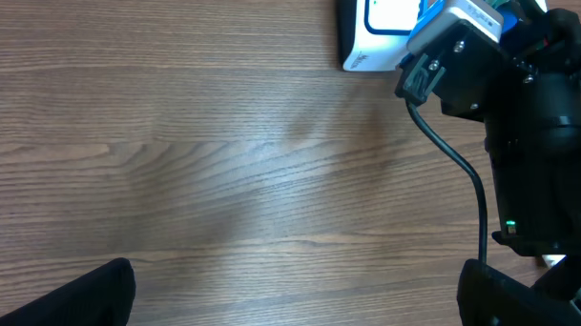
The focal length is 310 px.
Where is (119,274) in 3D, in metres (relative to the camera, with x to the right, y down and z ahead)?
(-0.049, 0.032, 0.089)

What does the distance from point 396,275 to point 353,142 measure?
7.44 inches

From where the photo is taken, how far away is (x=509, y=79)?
207mm

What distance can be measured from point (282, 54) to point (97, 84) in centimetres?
21.9

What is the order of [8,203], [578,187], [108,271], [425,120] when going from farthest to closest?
[425,120]
[8,203]
[578,187]
[108,271]

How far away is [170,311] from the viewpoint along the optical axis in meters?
0.353

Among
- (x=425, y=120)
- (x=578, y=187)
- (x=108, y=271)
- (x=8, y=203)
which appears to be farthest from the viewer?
(x=425, y=120)

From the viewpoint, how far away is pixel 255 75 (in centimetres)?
38.7

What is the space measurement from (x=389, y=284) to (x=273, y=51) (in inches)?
13.42

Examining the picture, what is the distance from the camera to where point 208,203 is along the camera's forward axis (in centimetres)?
36.8

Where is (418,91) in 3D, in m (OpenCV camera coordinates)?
(0.089, -0.049, 0.214)

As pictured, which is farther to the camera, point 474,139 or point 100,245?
point 474,139

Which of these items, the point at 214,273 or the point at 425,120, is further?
the point at 425,120

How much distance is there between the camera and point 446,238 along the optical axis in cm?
43.1

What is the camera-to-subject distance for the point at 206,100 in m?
0.374

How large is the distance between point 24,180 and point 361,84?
0.409 metres

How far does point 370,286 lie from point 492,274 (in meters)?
0.358

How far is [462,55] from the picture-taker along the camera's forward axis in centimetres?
20.0

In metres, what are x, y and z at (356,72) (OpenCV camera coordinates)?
(0.088, -0.121, 0.415)

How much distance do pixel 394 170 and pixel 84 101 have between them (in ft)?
1.272

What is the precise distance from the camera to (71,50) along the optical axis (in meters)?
0.346

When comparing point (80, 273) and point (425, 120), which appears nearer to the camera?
point (80, 273)

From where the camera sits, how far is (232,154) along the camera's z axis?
377 mm
